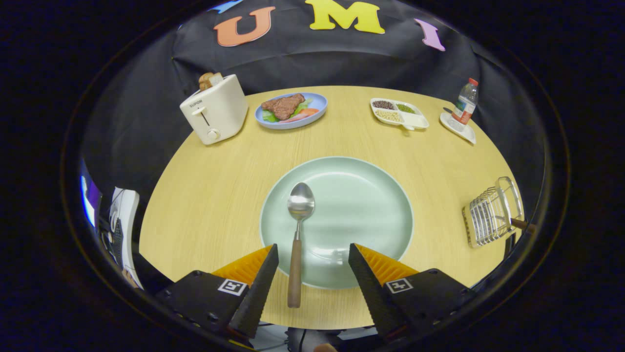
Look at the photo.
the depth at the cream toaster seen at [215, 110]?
26.7 cm.
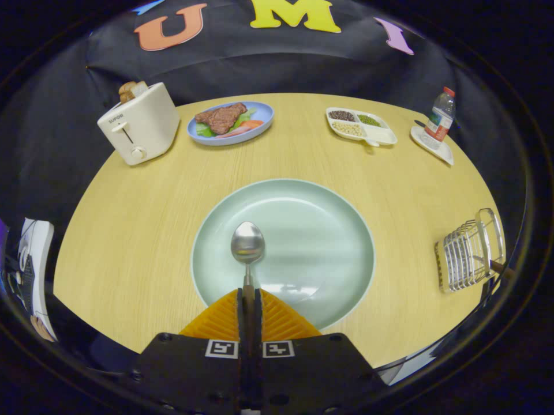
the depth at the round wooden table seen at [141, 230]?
23.5 cm.
